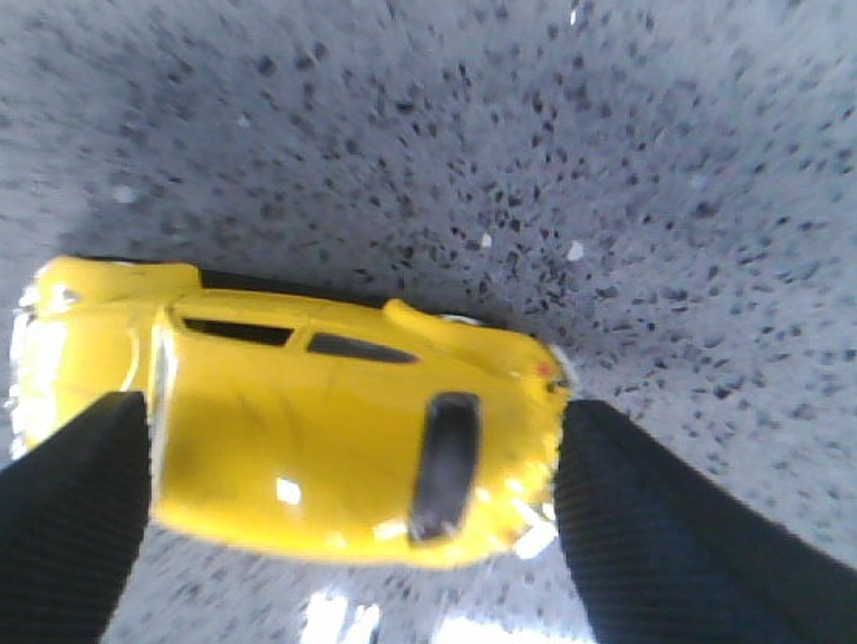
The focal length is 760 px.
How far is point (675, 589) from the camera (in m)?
0.082
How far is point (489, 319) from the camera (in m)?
0.159
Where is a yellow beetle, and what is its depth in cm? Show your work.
Pixel: (328, 431)
Edges: (13, 372), (554, 463)
Apparent span = sqrt((554 - 13)**2 + (463 - 372)**2) = 549 px
Physical span ~ 9.0 cm
Distance from the camera = focal length * physical span / apparent span = 760 * 9.0 / 549 = 12.5 cm
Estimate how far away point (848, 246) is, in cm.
14.7
